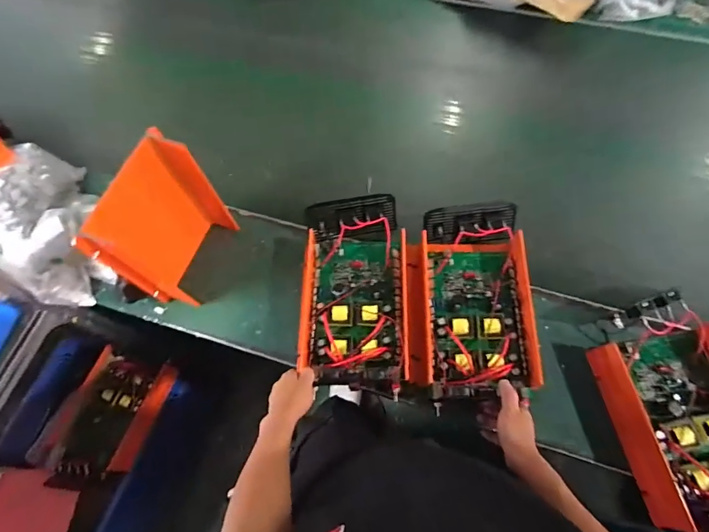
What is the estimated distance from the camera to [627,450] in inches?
26.95

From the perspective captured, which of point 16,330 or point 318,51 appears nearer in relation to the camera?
point 16,330

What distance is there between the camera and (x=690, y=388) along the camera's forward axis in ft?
2.245

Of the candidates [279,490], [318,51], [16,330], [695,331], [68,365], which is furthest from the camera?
[68,365]

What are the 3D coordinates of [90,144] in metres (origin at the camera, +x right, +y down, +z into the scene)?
(-1.440, -0.661, 2.264)

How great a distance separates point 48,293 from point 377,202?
0.694 meters

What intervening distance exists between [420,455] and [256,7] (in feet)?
4.064

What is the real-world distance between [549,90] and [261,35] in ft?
3.071

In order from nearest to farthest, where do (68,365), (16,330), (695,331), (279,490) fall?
(279,490), (695,331), (16,330), (68,365)

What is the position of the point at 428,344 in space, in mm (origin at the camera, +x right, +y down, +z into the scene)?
(134, 142, 750)

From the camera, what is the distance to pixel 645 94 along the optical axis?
4.006 feet

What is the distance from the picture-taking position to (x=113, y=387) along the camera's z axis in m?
1.172

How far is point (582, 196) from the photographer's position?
1.604 meters

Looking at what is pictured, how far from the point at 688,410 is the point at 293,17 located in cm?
127.8

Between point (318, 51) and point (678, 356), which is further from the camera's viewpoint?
point (318, 51)

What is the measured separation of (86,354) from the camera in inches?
53.27

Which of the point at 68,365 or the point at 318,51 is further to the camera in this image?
the point at 68,365

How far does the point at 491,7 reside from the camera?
3.810 feet

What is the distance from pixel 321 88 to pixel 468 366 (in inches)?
34.47

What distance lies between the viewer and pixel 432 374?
0.731 metres

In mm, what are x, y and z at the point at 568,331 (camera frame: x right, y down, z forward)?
(414, 128, 802)

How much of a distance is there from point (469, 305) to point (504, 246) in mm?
143

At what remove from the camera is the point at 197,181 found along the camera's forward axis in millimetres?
753
